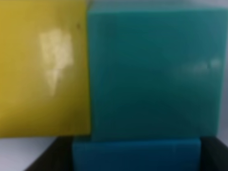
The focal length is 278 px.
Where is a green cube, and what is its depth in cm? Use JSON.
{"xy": [155, 70], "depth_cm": 8.3}
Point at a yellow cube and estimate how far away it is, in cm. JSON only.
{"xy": [30, 68], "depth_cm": 8.1}
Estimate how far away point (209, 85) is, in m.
0.085
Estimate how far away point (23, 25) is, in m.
0.078
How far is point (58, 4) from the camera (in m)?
0.077
